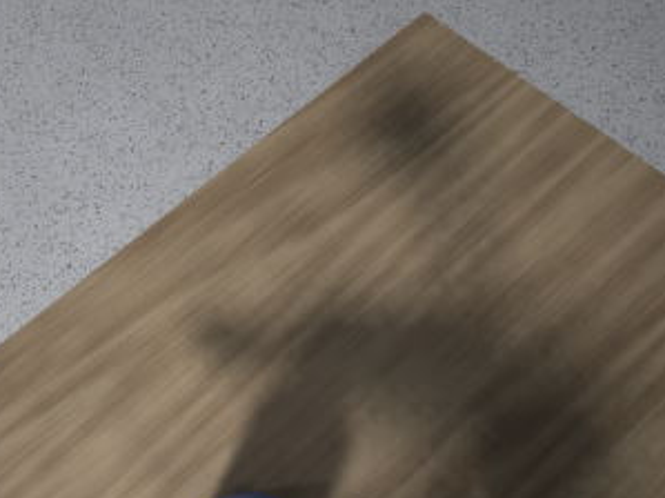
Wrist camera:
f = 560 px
I want to know how far pixel <7, 485> is from the camera. Measure in inches. Roughly is fine. Just the number.
10
Next, the distance between pixel <608, 141> and pixel <174, 94>. Measure in inches. Roughly is fine. Just the number.
10
Check whether the distance from the camera to pixel <608, 141> is below 28in. Reply YES or NO.
YES
For pixel <423, 392> and pixel <174, 94>, whose distance to the camera is larger?
pixel <174, 94>
From this vantage point, how far off is pixel <319, 185> in inches? Roughly is fine. Just the number.
14
